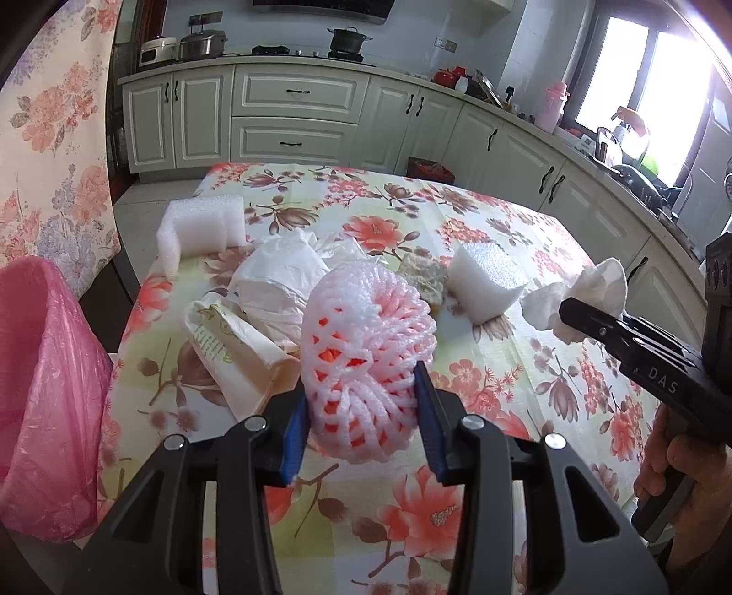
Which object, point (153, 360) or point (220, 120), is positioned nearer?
point (153, 360)

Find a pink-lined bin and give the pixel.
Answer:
(41, 389)

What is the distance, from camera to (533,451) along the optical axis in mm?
65

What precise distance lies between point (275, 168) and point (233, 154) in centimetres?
132.7

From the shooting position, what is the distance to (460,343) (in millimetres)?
256

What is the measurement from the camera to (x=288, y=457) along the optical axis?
69 millimetres

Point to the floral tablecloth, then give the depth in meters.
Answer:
(494, 380), 0.236 meters

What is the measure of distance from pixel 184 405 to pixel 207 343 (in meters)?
0.053

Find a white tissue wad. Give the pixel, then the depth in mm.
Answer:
(589, 289), 146 mm

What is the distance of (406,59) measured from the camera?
4.729 ft

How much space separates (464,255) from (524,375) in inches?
5.45

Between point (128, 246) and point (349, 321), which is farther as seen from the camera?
point (128, 246)

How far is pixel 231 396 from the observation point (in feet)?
0.544

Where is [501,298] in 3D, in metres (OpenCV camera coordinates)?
(0.133, -0.003, 0.250)

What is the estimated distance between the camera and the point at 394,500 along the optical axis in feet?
0.514

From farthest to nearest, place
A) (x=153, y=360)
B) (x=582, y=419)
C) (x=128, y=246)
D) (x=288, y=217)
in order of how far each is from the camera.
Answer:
1. (x=128, y=246)
2. (x=288, y=217)
3. (x=582, y=419)
4. (x=153, y=360)

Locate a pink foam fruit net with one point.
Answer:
(366,348)

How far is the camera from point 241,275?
0.607 ft

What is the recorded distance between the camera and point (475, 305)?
269mm

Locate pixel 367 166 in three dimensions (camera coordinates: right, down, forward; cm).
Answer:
(1.9, -83.5, 160.8)

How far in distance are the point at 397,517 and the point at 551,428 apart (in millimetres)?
174
